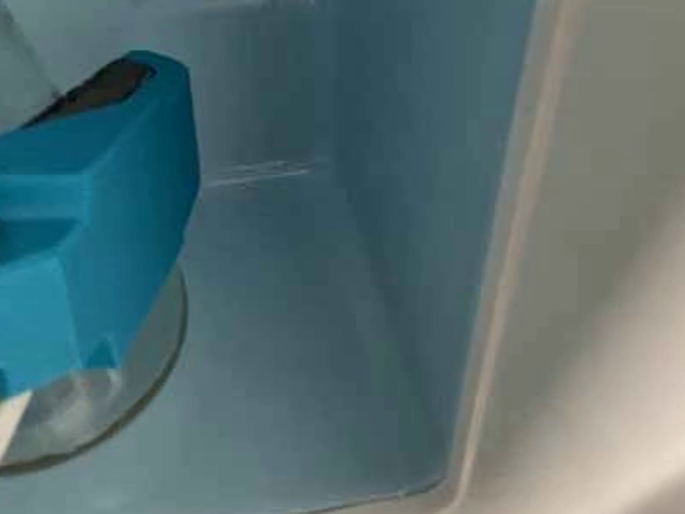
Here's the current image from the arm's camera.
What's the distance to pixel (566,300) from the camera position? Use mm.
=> 113 millimetres
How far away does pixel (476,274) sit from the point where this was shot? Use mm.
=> 139 millimetres
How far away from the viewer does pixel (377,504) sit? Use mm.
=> 179 millimetres
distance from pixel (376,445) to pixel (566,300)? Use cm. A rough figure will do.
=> 9 centimetres
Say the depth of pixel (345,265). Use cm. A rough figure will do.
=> 22 centimetres
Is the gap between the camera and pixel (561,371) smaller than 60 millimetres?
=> no
